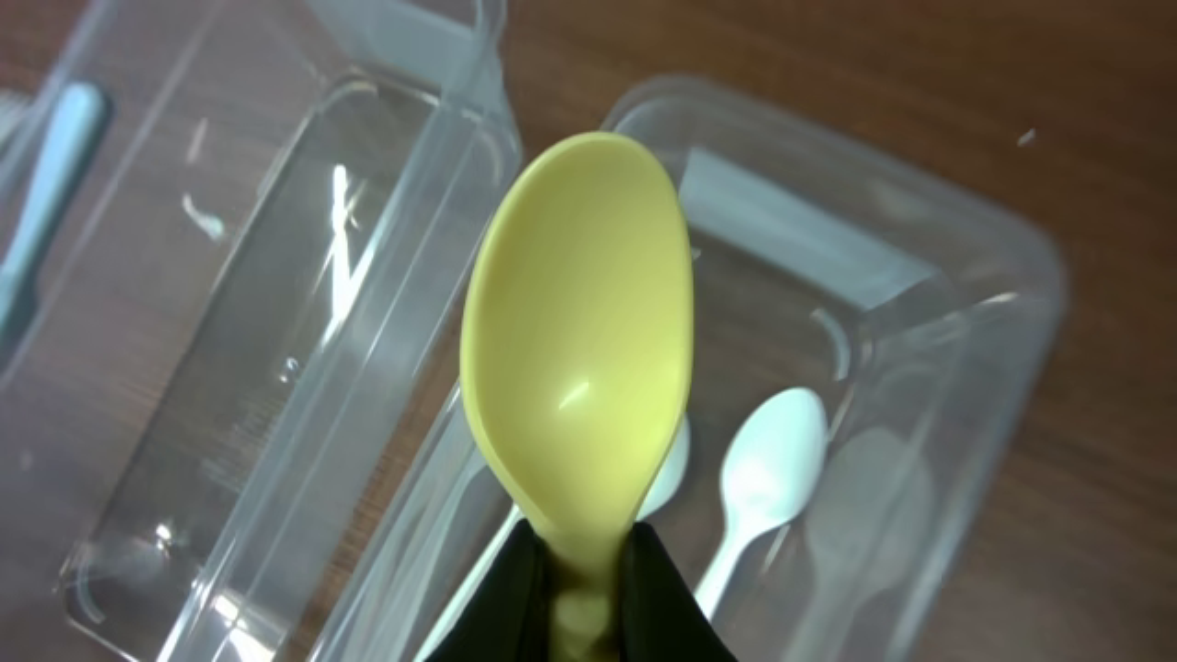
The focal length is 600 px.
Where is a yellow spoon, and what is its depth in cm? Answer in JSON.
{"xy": [578, 331], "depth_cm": 8.7}
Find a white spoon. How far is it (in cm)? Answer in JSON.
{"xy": [775, 458], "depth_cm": 24.7}
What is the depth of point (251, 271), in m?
0.285
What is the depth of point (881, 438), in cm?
24.9
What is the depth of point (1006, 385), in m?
0.247
